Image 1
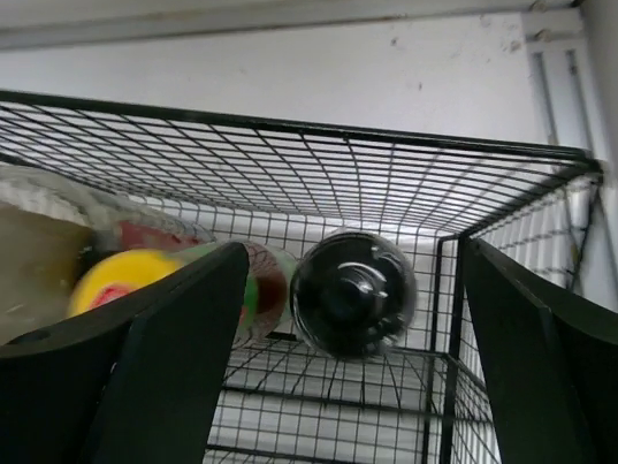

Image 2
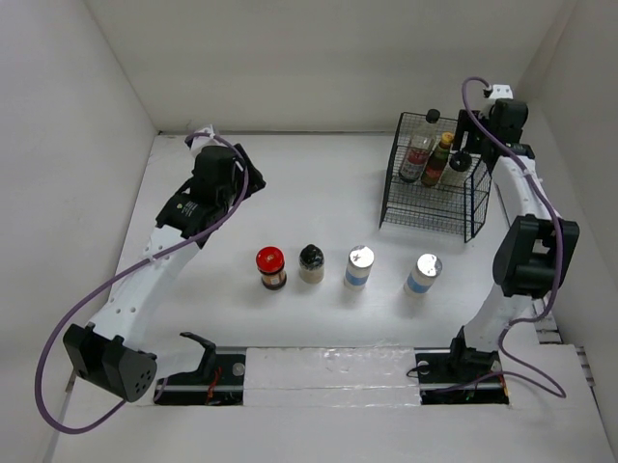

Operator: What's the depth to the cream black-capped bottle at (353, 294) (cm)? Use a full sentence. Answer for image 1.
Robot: The depth at the cream black-capped bottle at (353, 294) is 17.9 centimetres.
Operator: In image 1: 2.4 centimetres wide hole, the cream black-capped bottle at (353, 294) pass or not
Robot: No
